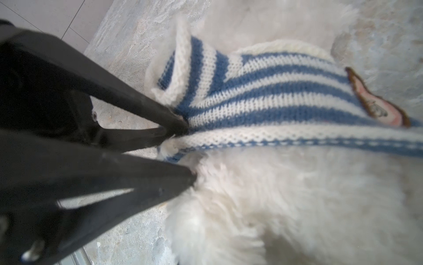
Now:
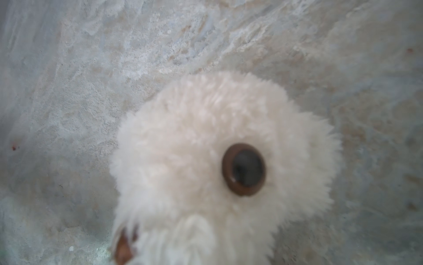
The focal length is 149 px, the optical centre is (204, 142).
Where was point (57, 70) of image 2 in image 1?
[130, 49]
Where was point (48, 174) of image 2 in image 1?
[110, 115]
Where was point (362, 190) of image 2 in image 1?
[377, 60]
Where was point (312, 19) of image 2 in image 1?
out of view
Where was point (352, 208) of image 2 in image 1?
[371, 74]
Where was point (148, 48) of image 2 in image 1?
[201, 19]
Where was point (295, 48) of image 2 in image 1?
out of view
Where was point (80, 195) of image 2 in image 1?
[136, 124]
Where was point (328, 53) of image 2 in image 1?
out of view
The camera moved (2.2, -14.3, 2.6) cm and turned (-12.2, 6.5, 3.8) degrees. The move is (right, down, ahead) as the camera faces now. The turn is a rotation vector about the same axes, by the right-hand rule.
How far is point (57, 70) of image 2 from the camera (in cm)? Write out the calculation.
Same point in image 1: (130, 49)
Lens distortion: small, but non-square pixels can throw off triangulation
Depth ~ 24.7 cm
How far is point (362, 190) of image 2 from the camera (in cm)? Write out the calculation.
Same point in image 1: (377, 60)
Lens distortion: small, but non-square pixels can throw off triangulation
Depth ~ 10.9 cm
